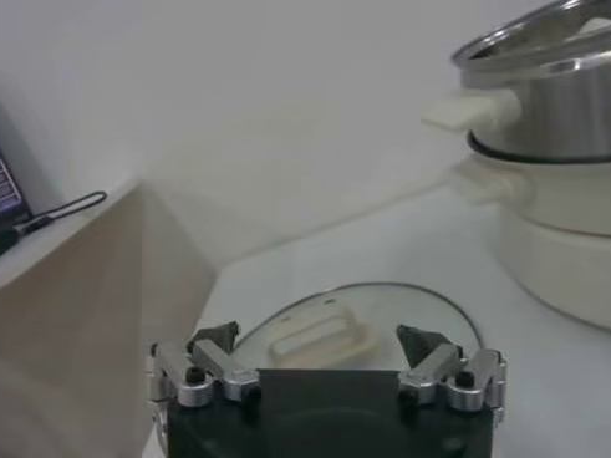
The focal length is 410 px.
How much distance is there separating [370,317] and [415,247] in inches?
5.54

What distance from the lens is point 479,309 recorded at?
38.9cm

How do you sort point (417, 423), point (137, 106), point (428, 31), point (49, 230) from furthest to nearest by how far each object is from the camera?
point (137, 106) → point (428, 31) → point (49, 230) → point (417, 423)

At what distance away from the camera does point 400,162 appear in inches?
25.61

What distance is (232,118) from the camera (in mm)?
636

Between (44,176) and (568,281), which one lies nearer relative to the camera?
(568,281)

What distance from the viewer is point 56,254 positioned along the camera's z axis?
0.73 meters

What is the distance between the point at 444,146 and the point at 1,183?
69.5 cm

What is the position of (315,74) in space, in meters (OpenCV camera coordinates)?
(0.015, -0.229, 0.605)

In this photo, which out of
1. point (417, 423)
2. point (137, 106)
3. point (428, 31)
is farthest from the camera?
point (137, 106)

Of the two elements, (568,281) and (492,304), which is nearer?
(568,281)

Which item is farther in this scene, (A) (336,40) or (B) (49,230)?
(A) (336,40)

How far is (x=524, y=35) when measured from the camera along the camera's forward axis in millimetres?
387

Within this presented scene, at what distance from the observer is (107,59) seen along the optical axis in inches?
23.82

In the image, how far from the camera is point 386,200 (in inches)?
26.63

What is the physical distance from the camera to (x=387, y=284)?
47.8 centimetres

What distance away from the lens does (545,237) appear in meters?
0.31

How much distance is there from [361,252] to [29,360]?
729 mm

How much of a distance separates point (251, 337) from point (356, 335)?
16.0 centimetres

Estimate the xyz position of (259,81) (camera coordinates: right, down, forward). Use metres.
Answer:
(-0.069, -0.220, 0.612)

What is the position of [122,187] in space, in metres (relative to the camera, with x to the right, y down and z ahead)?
(-0.291, -0.066, 0.647)

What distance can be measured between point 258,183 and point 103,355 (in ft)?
1.60

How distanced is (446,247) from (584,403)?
248mm
